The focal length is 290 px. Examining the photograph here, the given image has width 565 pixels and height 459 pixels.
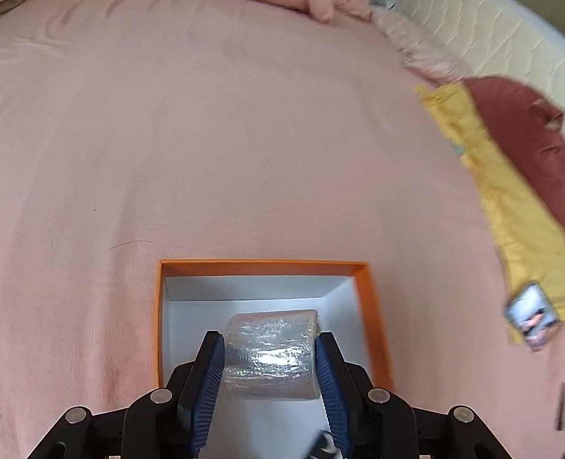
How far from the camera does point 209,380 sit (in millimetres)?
79

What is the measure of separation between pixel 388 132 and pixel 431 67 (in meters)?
0.56

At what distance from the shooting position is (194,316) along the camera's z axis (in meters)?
0.18

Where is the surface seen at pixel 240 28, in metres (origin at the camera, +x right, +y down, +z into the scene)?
(-0.072, -0.381, 0.448)

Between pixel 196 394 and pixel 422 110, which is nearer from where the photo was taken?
pixel 196 394

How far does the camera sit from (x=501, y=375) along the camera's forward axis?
28.4 centimetres

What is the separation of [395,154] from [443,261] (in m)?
0.17

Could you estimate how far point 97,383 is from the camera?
134 millimetres

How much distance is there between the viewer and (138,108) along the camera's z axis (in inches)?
10.09

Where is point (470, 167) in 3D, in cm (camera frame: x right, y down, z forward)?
(40.9, -14.8, 53.2)

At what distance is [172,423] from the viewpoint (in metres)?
0.06

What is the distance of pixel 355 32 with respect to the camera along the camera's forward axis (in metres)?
0.76

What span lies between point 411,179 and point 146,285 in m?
0.36

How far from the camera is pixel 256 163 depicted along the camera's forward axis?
0.28 meters

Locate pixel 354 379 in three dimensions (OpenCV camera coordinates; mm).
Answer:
(22, 43, 76)

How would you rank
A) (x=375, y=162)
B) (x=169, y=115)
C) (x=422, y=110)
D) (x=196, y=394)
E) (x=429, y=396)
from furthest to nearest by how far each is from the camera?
(x=422, y=110) > (x=375, y=162) > (x=169, y=115) > (x=429, y=396) > (x=196, y=394)

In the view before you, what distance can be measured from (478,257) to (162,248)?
1.408 feet

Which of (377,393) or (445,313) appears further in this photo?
(445,313)

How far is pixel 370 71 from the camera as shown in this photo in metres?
0.57

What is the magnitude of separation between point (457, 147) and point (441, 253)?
14.29 inches

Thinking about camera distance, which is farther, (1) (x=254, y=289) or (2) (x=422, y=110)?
(2) (x=422, y=110)

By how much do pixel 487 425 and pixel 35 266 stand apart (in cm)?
49.6

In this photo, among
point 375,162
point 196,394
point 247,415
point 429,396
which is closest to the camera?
point 196,394
